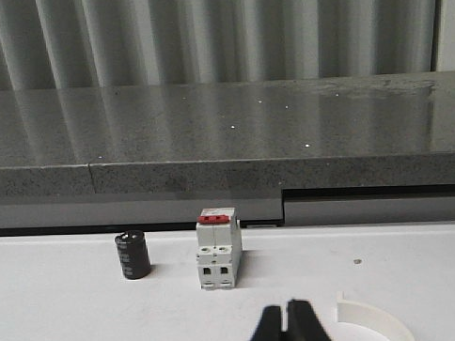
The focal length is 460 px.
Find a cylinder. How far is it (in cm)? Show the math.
Pixel: (130, 242)
Edge pixels: (128, 231), (139, 278)
Apparent size = √((139 - 128)² + (278 - 231)²) = 48 px
Real size ≈ 5.3 cm
Distance from the camera = focal length × real size / apparent size = 460 × 5.3 / 48 = 50.8 cm
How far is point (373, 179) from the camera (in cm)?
54.5
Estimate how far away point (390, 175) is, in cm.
54.2
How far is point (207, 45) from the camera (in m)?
1.052
